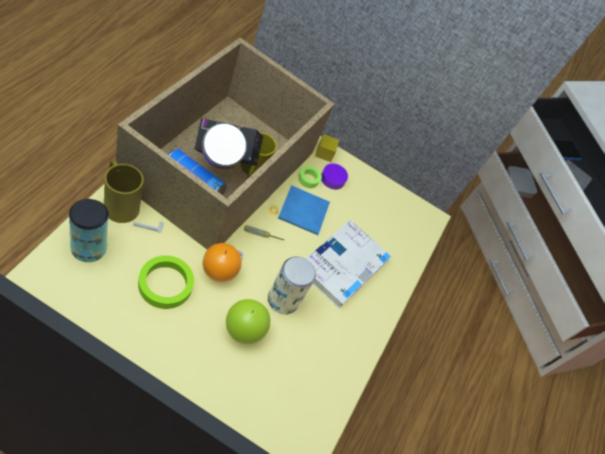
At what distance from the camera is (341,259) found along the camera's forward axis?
1317 millimetres

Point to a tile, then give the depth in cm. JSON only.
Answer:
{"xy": [303, 210], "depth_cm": 137.9}

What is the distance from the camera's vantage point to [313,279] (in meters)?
1.154

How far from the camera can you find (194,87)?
4.319ft

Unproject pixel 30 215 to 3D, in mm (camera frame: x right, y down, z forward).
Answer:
(-831, -36, 1923)

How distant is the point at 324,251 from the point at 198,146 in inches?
13.24

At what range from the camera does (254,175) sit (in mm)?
1186

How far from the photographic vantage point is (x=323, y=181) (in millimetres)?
1442

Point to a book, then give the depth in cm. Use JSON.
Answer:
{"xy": [346, 263], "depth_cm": 131.5}

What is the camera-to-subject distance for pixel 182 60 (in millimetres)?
2467

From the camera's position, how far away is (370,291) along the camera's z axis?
1321 mm

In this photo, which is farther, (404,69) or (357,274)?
(404,69)

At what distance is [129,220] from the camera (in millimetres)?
1247

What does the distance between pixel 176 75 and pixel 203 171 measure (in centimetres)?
123.7

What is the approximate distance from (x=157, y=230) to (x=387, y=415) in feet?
3.300

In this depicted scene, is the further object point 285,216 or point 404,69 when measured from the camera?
point 404,69

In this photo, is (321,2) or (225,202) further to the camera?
(321,2)

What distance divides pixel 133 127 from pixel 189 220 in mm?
207

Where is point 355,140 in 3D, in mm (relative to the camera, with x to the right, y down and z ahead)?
(148, -239, 1737)
